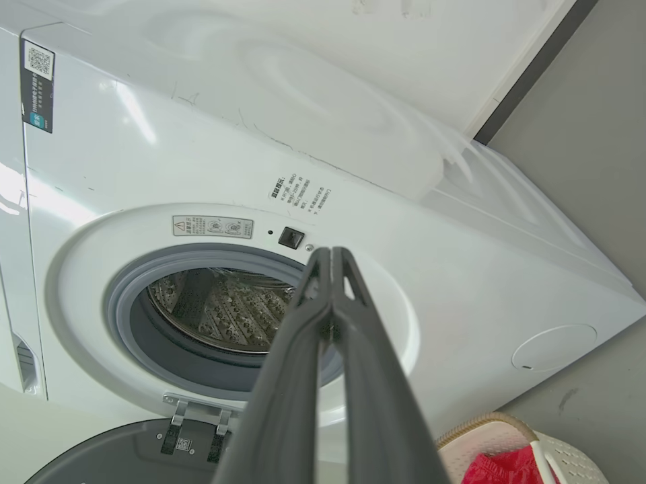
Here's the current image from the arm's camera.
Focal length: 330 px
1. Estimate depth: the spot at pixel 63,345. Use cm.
roughly 45.5 centimetres
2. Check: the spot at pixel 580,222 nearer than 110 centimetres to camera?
yes
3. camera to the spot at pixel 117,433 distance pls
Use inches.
roughly 20.2 inches
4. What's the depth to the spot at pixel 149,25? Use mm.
roughly 342 millimetres
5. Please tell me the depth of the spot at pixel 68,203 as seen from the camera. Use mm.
roughly 305 millimetres
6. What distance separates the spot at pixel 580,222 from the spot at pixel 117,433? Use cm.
roughly 84.8 centimetres
